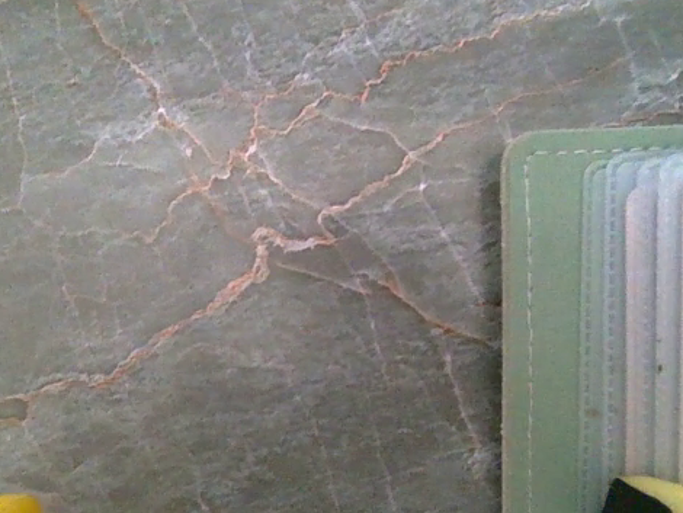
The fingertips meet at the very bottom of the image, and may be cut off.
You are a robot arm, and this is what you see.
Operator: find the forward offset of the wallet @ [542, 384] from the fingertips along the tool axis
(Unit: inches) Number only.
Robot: 0.5
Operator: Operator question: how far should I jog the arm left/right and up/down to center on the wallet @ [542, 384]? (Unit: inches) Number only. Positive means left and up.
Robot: [-1.5, 0.6]
